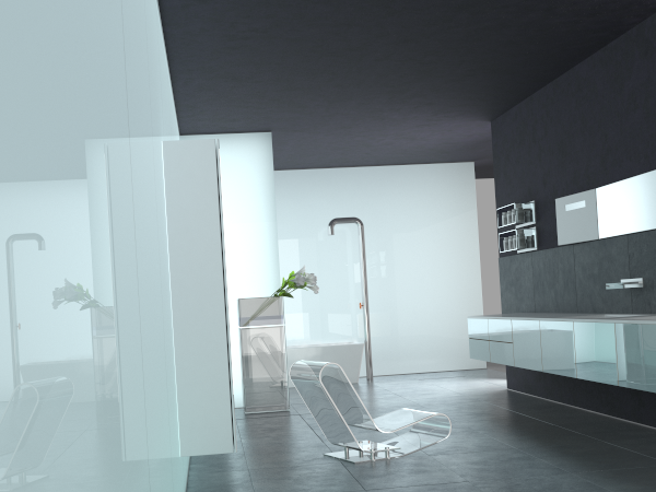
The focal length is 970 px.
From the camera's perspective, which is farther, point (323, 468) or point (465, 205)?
point (465, 205)

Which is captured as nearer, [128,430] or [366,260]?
[128,430]

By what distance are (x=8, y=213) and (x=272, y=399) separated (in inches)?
447

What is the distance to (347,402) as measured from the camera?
27.6 feet

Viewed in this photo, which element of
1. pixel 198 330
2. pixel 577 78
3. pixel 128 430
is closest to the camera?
pixel 128 430

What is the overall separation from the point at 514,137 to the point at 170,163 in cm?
706

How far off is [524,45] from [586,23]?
2.57 ft

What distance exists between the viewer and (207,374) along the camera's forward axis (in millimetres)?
6755

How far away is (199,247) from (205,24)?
7.91 ft

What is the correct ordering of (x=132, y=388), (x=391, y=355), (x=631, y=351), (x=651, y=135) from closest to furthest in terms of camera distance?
(x=132, y=388), (x=631, y=351), (x=651, y=135), (x=391, y=355)

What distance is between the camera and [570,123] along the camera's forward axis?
430 inches

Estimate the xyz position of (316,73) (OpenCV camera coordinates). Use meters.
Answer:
(-0.12, -1.81, 10.32)

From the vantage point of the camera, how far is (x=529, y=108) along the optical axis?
12222 mm

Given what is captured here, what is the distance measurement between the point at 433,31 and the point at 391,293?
892 centimetres

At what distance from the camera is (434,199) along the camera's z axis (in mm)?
17625

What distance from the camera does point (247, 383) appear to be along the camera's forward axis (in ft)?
40.7

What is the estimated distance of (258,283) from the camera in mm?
13308

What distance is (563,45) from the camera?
385 inches

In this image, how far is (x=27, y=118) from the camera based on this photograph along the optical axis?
1469mm

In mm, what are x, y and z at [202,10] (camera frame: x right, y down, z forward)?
(-1011, -1897, 7916)

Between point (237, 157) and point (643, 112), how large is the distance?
5.96m

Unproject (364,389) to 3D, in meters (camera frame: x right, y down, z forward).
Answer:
(0.56, 2.21, 14.83)
